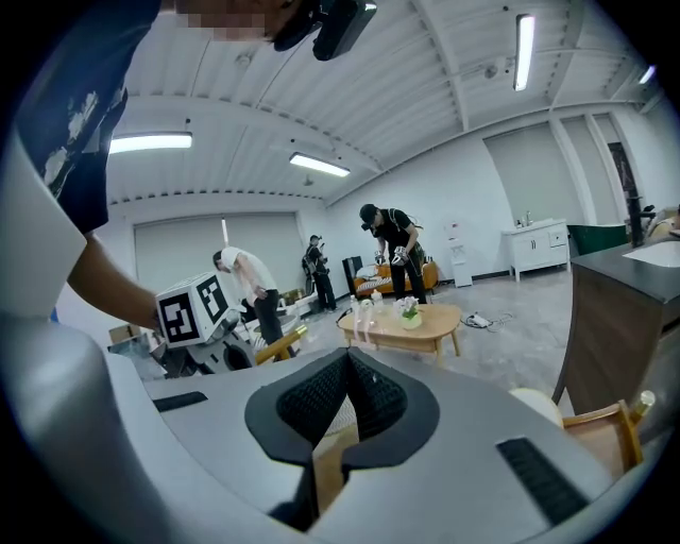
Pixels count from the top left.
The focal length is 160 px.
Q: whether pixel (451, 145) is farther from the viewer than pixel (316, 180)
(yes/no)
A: no
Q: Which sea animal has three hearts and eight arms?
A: The octopus has three hearts and eight arms.
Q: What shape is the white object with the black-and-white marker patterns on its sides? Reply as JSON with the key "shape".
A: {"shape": "cube"}
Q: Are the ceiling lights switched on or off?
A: Switched on
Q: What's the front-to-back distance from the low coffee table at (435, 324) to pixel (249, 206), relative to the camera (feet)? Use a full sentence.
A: The distance from the camera to pixel (249, 206) minus the distance to the low coffee table at (435, 324) comes out to 6.4 ft.
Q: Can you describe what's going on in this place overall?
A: This is a wide fisheye view of a bright, white-walled room with strip lights on the ceiling, seen from a gripper with dark, textured fingers. Several people are standing around the room, some of them bending forward. There's furniture about, including a wooden table with flowers on it, an orange sofa and a white cabinet.
